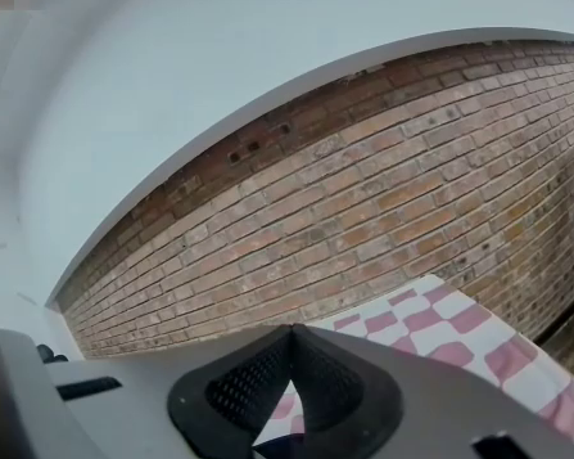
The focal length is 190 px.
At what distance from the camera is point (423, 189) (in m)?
0.507

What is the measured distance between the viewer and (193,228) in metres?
0.683

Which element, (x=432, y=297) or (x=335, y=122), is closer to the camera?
(x=432, y=297)

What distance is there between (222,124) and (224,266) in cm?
46.3

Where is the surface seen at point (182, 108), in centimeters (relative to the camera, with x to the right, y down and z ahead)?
(-31.6, -36.2, 49.6)

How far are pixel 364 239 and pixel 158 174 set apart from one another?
27.31 inches

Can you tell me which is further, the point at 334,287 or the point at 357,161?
the point at 334,287

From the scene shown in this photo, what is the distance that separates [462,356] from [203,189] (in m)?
0.820

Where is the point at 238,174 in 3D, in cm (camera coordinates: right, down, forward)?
(-16.3, -18.3, 62.5)

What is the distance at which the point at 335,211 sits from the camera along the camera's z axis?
571 millimetres

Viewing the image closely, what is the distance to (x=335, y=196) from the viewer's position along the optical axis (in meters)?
0.567

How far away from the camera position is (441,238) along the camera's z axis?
0.507 meters

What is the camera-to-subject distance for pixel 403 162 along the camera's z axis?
0.515m

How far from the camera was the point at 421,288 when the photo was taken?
1.534 feet

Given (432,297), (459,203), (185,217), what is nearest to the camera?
(432,297)

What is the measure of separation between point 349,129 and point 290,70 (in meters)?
0.242

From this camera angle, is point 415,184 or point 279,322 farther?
point 279,322

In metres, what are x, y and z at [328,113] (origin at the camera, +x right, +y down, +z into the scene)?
(0.125, -0.362, 0.546)

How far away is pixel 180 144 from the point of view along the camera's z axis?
509mm

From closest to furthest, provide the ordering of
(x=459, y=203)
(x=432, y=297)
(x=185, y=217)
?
(x=432, y=297) < (x=459, y=203) < (x=185, y=217)

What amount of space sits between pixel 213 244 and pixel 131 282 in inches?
21.74

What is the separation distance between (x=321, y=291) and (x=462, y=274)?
19.17 inches

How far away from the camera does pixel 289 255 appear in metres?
0.614
